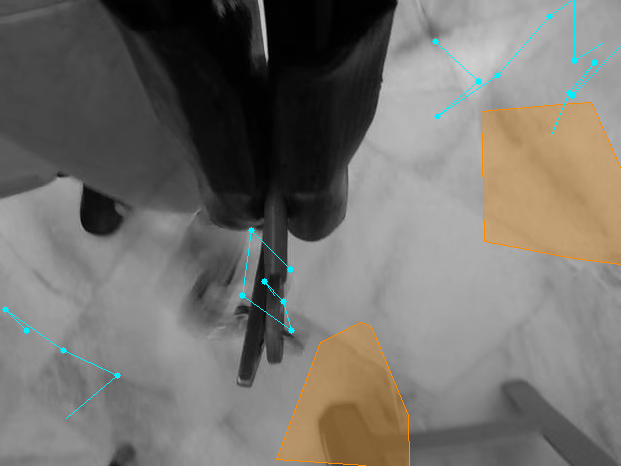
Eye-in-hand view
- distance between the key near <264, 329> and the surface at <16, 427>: 29.0 in
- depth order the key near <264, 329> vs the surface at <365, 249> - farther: The surface at <365, 249>
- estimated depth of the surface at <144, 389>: 24.0 in
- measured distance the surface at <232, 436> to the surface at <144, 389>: 6.2 in
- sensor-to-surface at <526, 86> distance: 25.2 in
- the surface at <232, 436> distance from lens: 24.0 in
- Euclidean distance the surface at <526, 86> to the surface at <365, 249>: 14.9 in
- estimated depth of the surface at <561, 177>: 25.1 in
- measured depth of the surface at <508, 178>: 24.9 in
